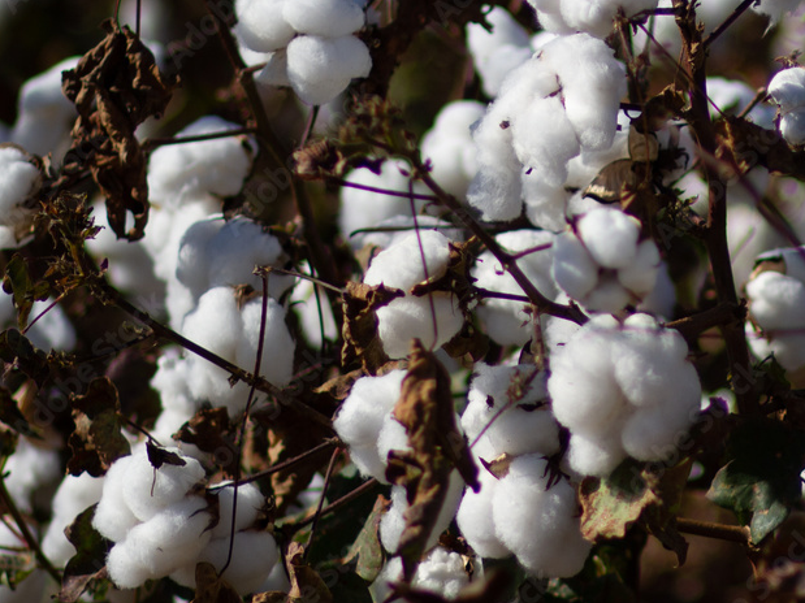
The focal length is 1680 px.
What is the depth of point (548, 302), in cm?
68.2
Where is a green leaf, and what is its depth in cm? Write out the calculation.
Pixel: (761, 474)
Opposite edges: (753, 542), (778, 423)
Span in pixels = √((778 - 753)² + (542 - 423)²) = 122 px
Actual span ≈ 5.1 cm
Depth = focal length · actual span / span in pixels = 1680 · 5.1 / 122 = 70.2 cm
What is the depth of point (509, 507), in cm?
66.6
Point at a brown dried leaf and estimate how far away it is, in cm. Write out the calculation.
Pixel: (116, 118)
Opposite edges: (113, 22), (121, 235)
Span in pixels = √((121 - 113)² + (235 - 22)²) = 213 px
Actual span ≈ 10.3 cm
Depth = focal length · actual span / span in pixels = 1680 · 10.3 / 213 = 81.2 cm
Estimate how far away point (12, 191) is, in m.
0.823
